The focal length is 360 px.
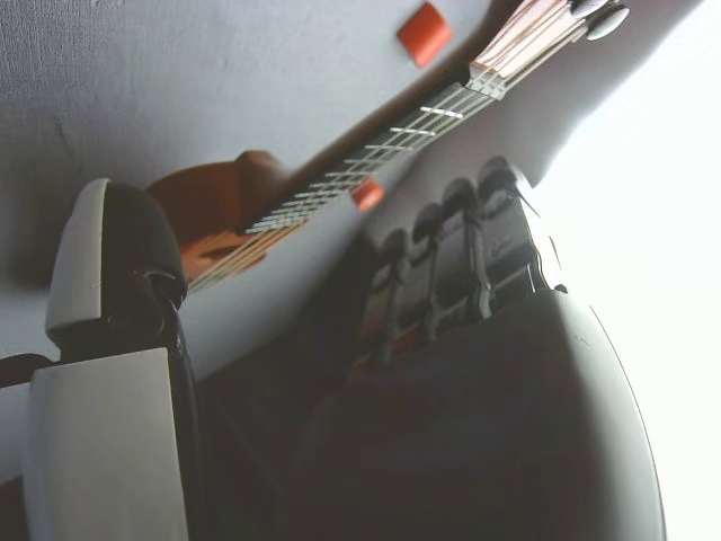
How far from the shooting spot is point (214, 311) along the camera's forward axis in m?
0.39

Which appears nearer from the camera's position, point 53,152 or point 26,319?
point 53,152

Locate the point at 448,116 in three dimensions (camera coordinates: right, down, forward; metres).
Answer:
(0.021, -0.051, 0.114)

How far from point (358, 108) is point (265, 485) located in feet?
1.82

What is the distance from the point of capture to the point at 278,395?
632mm

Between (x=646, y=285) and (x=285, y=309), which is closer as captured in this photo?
(x=646, y=285)

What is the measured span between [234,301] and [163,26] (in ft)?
0.99

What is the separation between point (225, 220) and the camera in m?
0.16

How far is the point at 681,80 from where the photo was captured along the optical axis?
29.2cm

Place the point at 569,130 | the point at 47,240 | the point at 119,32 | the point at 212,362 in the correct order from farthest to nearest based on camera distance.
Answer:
the point at 212,362, the point at 569,130, the point at 47,240, the point at 119,32

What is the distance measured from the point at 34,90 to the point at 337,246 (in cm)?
36.9

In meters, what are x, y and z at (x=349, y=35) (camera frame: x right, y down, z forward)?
(-0.019, -0.144, 0.214)

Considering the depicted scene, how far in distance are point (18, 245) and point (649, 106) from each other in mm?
451

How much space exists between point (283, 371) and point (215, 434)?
0.471 feet

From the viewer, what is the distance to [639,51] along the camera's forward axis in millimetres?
291

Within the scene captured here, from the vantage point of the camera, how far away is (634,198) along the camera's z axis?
13.99 inches

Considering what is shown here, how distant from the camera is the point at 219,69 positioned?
6.97 inches

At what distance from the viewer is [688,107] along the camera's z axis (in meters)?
0.30

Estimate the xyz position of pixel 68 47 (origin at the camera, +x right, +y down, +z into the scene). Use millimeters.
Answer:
(-114, -84, 128)

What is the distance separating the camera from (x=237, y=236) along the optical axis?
0.542 ft

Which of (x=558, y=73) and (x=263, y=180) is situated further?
(x=558, y=73)

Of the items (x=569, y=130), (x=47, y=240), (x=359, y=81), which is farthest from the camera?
(x=569, y=130)

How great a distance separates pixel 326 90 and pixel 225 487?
55.9 cm
